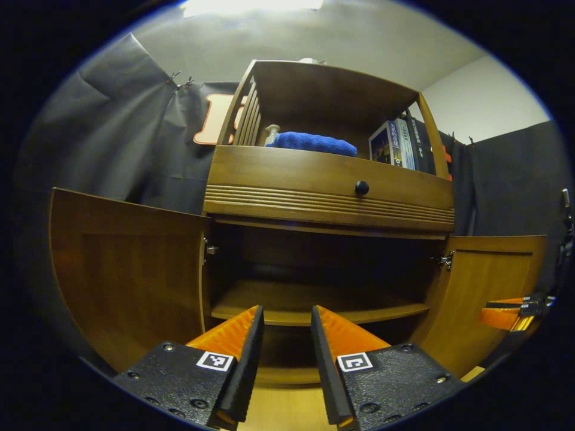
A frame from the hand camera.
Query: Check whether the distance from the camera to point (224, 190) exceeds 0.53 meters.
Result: Nope
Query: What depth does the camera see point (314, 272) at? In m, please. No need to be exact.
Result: Around 0.66 meters.
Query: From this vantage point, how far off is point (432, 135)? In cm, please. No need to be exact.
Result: It's 38 centimeters away.
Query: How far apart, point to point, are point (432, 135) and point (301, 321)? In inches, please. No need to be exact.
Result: 25 inches
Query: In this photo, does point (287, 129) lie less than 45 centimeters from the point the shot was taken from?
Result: Nope
